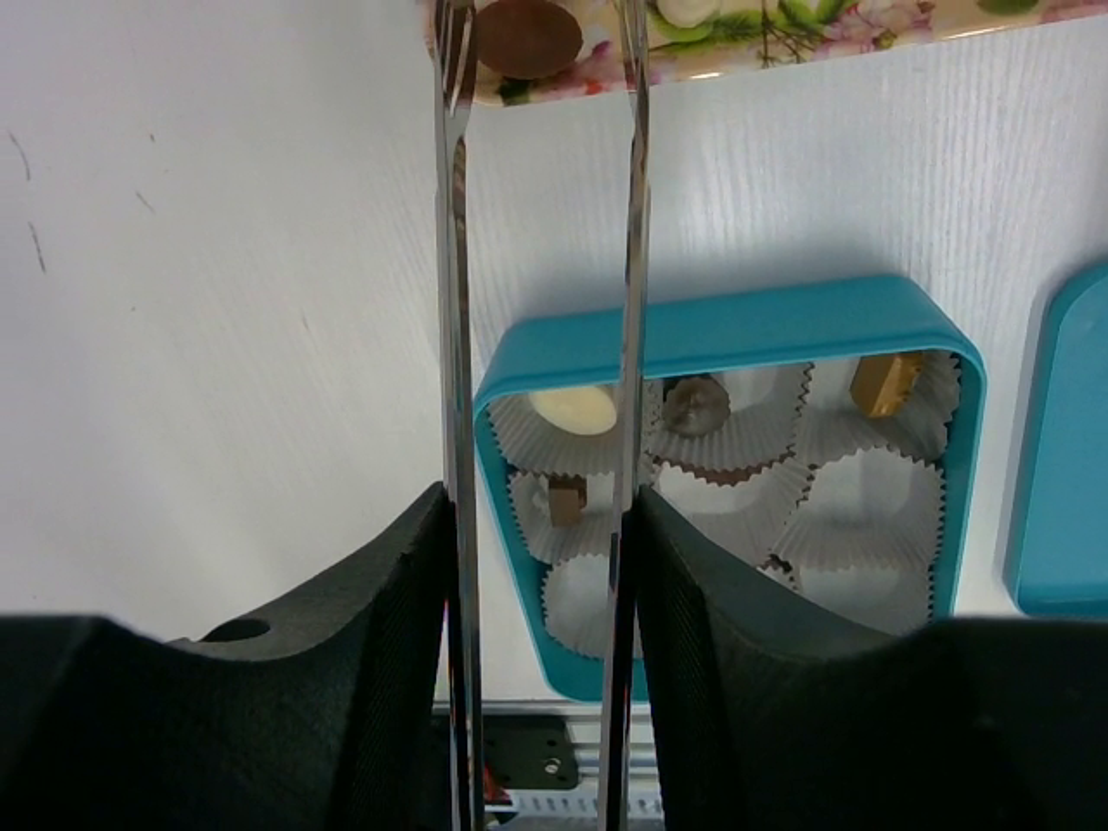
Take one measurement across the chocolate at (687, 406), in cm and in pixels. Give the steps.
Real size ≈ 2.8 cm
Edge pixels: (663, 406), (729, 406)
Size in pixels = 729 − 663 = 66 px
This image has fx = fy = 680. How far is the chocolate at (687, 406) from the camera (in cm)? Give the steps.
Depth = focal length × real size / size in pixels = 680 × 2.8 / 66 = 28.8 cm
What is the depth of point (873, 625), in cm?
34.1
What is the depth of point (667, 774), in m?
0.094
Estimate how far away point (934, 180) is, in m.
0.247
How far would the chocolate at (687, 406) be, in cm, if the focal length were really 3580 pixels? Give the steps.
Depth = focal length × real size / size in pixels = 3580 × 2.8 / 66 = 151.9 cm
